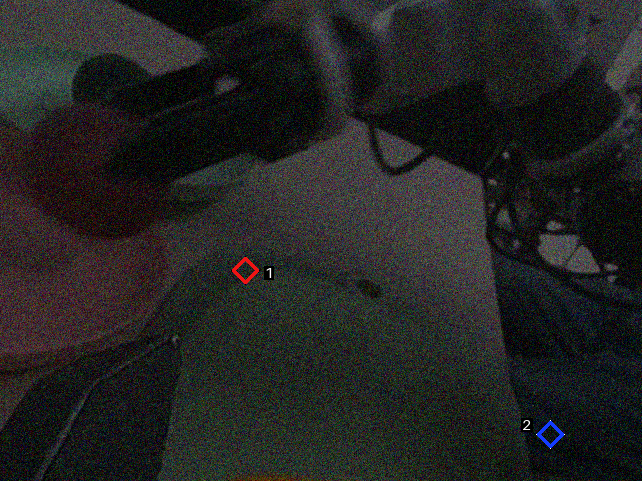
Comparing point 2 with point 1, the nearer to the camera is point 1.
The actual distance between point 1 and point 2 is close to 654 mm.
